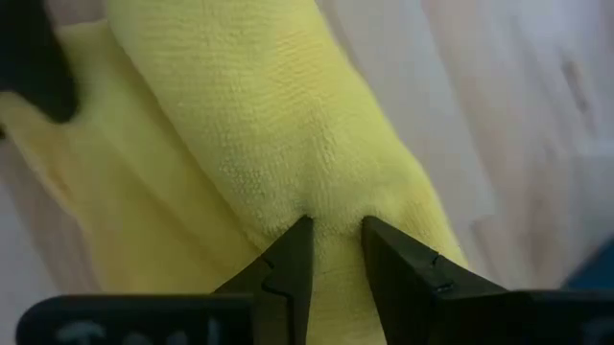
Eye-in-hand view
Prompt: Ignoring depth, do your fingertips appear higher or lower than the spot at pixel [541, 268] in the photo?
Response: higher

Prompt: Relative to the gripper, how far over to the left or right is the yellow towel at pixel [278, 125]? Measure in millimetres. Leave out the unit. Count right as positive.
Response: -21

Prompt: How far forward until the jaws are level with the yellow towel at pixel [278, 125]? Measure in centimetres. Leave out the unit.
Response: 2.0

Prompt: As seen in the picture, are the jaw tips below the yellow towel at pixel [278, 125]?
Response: yes

